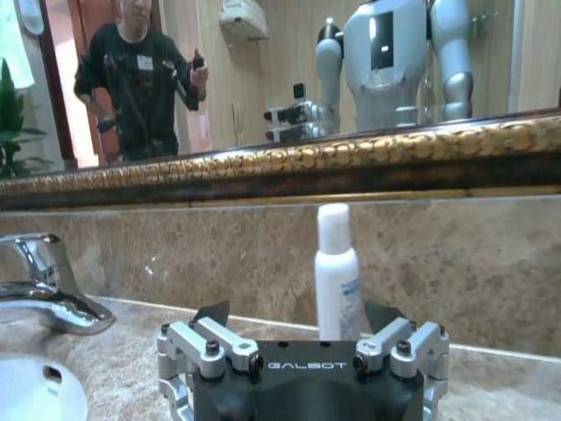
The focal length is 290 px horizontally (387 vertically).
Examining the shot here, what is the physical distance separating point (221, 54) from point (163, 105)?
0.873 meters

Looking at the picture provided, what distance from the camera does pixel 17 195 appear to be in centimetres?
58.2

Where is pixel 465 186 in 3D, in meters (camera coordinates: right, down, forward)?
(0.179, -0.022, 0.277)

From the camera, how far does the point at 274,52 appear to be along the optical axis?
246.2 cm

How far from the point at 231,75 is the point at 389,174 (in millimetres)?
2154

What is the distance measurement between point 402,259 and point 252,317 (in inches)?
8.05

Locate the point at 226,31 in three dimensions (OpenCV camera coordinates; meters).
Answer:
(-0.441, -1.083, 2.209)

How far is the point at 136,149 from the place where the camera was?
138.3 cm

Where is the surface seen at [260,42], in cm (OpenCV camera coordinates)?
(-19.8, -115.2, 250.8)

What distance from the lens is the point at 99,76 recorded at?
134.6 centimetres

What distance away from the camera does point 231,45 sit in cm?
226.6

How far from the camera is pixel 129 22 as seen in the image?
129.2 cm

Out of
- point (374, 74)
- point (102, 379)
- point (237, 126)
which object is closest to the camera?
point (102, 379)

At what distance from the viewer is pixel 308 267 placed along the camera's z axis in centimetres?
35.1

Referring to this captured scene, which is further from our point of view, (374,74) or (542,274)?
(374,74)

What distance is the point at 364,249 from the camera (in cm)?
32.2

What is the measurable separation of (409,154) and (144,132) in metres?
1.384

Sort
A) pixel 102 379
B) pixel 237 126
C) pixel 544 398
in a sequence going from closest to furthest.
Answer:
pixel 544 398 < pixel 102 379 < pixel 237 126

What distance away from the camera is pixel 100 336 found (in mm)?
413

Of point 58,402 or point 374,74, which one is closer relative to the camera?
point 58,402

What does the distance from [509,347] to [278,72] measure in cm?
242.7

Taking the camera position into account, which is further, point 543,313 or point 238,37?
point 238,37

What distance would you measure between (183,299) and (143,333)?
0.064 meters
